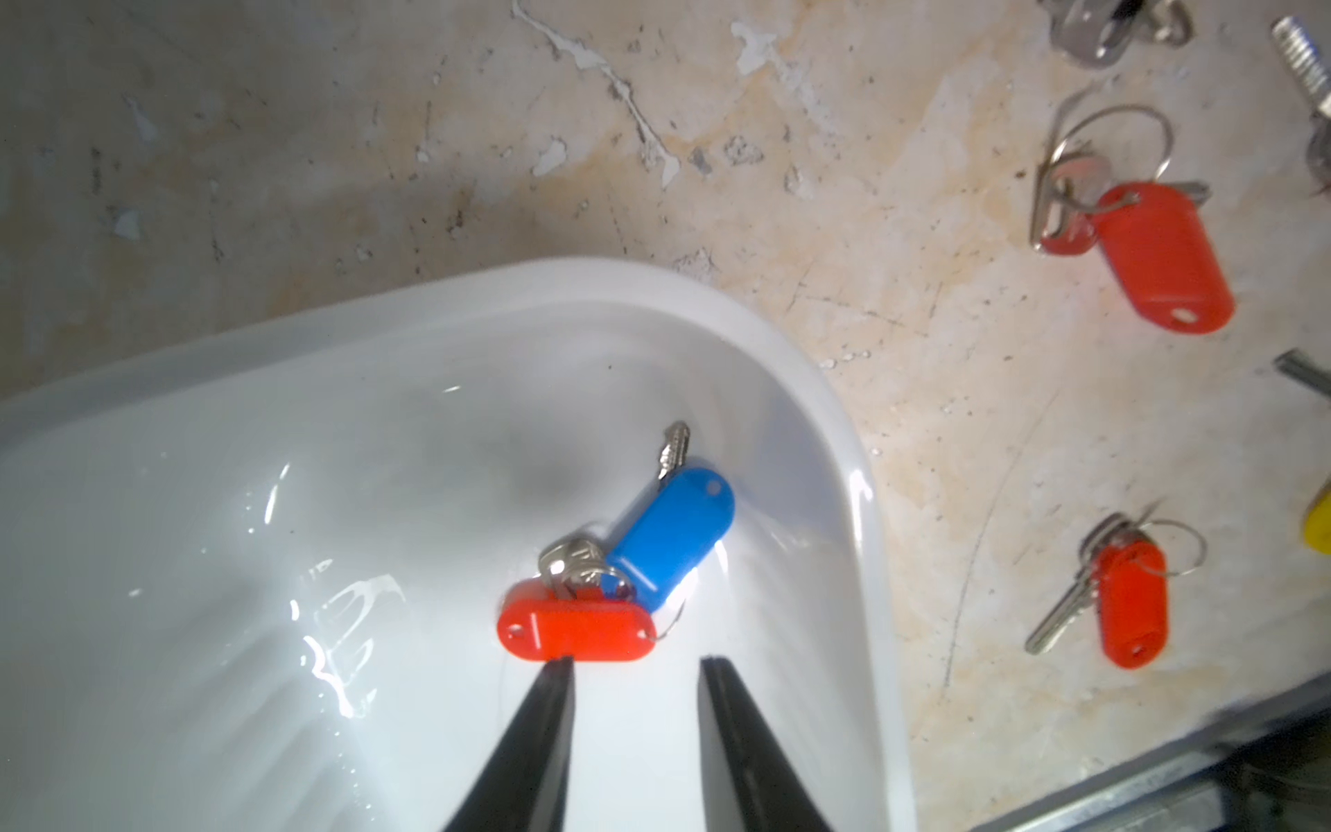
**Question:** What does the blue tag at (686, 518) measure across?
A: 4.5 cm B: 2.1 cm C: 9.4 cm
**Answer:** B: 2.1 cm

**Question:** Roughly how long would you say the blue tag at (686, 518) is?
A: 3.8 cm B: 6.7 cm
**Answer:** A: 3.8 cm

